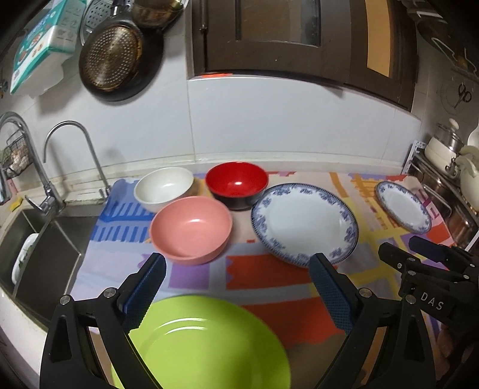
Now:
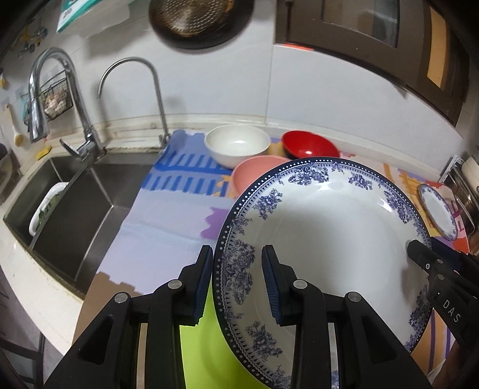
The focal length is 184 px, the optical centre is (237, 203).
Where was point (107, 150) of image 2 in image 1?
[66, 203]
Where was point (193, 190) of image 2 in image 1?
[129, 239]
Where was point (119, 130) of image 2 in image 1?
[74, 183]
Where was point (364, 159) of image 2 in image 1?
[306, 173]
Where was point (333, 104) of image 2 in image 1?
[260, 126]
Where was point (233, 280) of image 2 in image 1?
hidden
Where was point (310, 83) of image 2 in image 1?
[231, 110]
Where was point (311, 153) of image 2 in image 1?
[240, 183]
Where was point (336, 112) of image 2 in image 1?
[265, 133]
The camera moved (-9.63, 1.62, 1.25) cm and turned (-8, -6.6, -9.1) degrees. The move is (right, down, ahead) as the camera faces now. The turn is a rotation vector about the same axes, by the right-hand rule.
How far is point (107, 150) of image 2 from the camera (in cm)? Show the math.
In image 1: (66, 203)
Lens distortion: too large to triangulate
Depth ~ 43.7 cm
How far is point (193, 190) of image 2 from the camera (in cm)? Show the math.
In image 1: (129, 239)
Lens distortion: too large to triangulate
Depth ~ 31.5 cm
